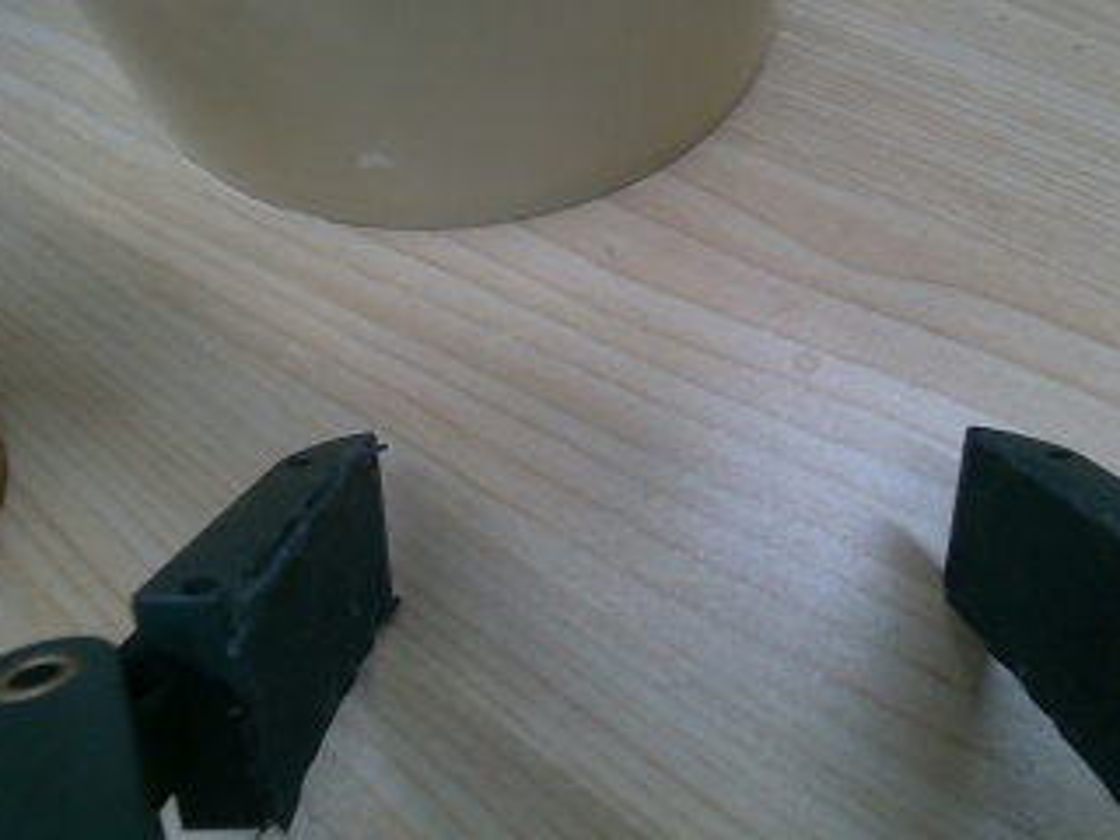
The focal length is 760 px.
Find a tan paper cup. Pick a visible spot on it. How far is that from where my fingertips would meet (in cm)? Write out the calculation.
Where the fingertips would meet: at (664, 464), depth ≈ 11.2 cm
Tan paper cup: at (379, 113), depth ≈ 11.2 cm
Forward = object depth - fingertip depth = 11.2 - 11.2 = 0.0 cm
Right of the fingertips ≈ -4.2 cm
Down from the fingertips ≈ -5.2 cm
Straight-line distance = sqrt(forward^2 + right^2 + down^2) = sqrt(0.0^2 + (-4.2)^2 + (-5.2)^2) = 6.7 cm
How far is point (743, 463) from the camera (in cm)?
11.2
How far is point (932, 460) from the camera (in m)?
0.112
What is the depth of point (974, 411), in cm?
11.6
